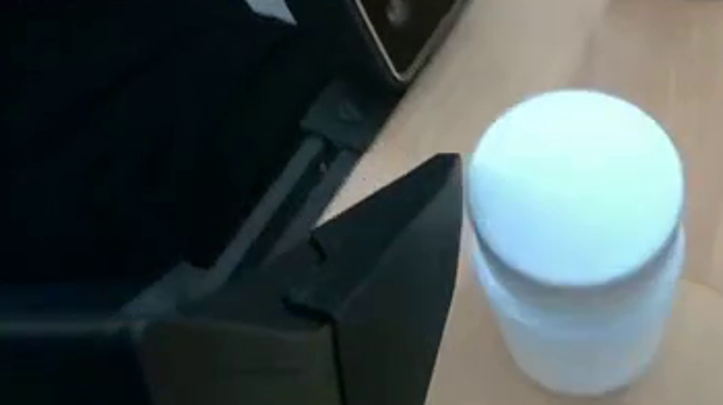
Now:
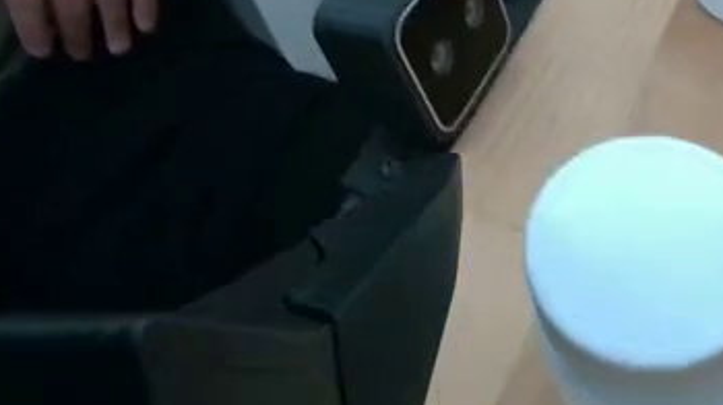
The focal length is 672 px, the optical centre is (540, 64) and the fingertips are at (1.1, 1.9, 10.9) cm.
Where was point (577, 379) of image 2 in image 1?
[512, 298]
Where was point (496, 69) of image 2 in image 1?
[450, 22]
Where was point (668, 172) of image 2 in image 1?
[595, 127]
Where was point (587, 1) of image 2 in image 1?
out of view
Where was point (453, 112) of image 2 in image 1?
[407, 62]
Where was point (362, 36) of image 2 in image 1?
out of view
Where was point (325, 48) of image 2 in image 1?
out of view
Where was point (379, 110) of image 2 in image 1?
[337, 59]
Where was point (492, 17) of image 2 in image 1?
out of view
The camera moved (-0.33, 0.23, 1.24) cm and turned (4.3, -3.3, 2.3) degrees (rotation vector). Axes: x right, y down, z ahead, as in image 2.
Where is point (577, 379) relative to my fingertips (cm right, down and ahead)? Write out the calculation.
In image 1: (512, 298)
Lens distortion: small
With the camera's turn undone = (512, 298) rotated by (-4.3, 3.3, -2.3) degrees = (561, 356)
Shift in y = 356 - 379 = -23 px
Pixels from centre = 356 - 64 = 292 px
Depth = (focal length × move down - pixels from centre × move ahead) / shift = (672 × 0.23 - 292 × 1.24) / (-23) = (154.56 - 362.08) / (-23) = -207.52 / (-23) = 9.0 cm
Right of the camera = (x - centre x) × depth / focal length = (577 - 540) × 9.0 / 672 = 0.5 cm
Down from the camera = (y - centre y) × depth / focal length = (379 - 64) × 9.0 / 672 = 4.2 cm
From the fingertips = (right, down, depth) - fingertips = (0.5, 4.2, 9.0) - (1.1, 1.9, 10.9) = (-0.6, 2.3, -1.9) cm
Would the fingertips close on that exact spot? maybe
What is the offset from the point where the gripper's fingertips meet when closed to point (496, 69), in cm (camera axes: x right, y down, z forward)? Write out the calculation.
In image 1: (450, 22)
Lens distortion: small
With the camera's turn undone = (450, 22) rotated by (-4.3, 3.3, -2.3) degrees = (489, 75)
Shift in x = 489 - 496 = -7 px, too small to triangulate
Depth by eye ≈ 20.0 cm
Right of the camera = (x - centre x) × depth / focal length = (496 - 540) × 20.0 / 672 = -1.3 cm
Down from the camera = (y - centre y) × depth / focal length = (69 - 64) × 20.0 / 672 = 0.1 cm
From the fingertips = (right, down, depth) - fingertips = (-1.3, 0.1, 20.0) - (1.1, 1.9, 10.9) = (-2.4, -1.8, 9.1) cm
Would the fingertips close on that exact spot? no
